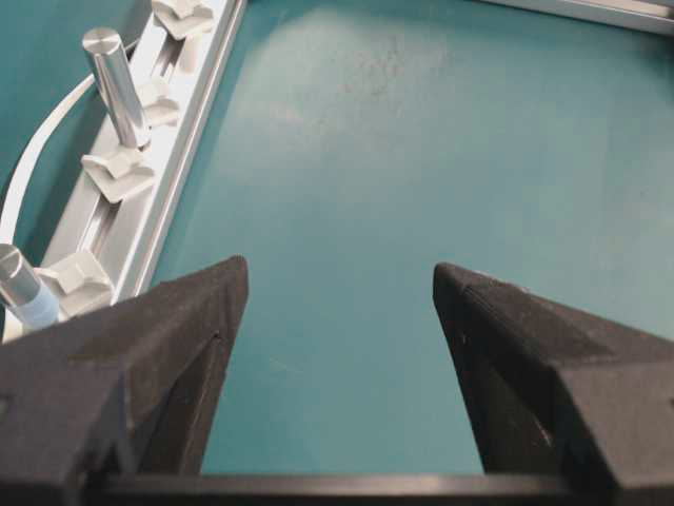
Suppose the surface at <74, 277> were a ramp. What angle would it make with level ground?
About 20°.
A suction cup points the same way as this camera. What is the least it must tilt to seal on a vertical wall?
About 64°.
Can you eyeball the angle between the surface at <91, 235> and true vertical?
About 27°.
